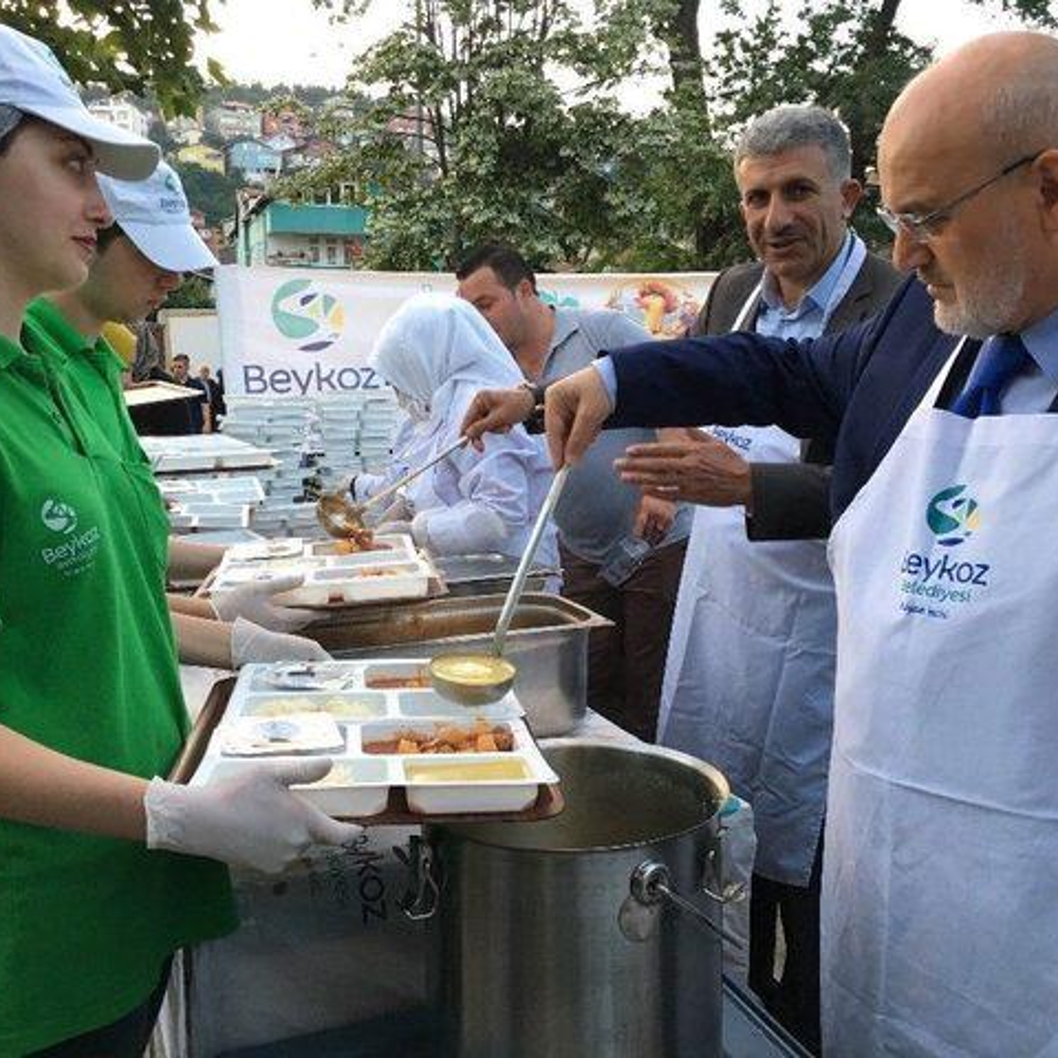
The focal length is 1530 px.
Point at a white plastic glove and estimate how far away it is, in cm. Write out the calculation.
Pixel: (243, 816)
Edges: (146, 818), (360, 827)
Span in the image = sqrt((360 - 146)**2 + (827 - 818)**2) = 214 px
True span ~ 18.1 cm
Depth = focal length * true span / span in the image = 1530 * 18.1 / 214 = 129.4 cm
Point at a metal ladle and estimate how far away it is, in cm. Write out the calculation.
Pixel: (492, 664)
Edges: (459, 704), (569, 468)
Span in the image = sqrt((569 - 459)**2 + (704 - 468)**2) = 260 px
True span ~ 27.0 cm
Depth = focal length * true span / span in the image = 1530 * 27.0 / 260 = 158.9 cm
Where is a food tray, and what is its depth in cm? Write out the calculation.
Pixel: (371, 761)
Edges: (199, 717), (556, 779)
Span in the image = sqrt((556 - 199)**2 + (779 - 717)**2) = 362 px
True span ~ 32.6 cm
Depth = focal length * true span / span in the image = 1530 * 32.6 / 362 = 137.8 cm
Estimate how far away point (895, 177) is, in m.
1.424
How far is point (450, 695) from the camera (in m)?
1.585
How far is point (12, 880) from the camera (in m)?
1.322
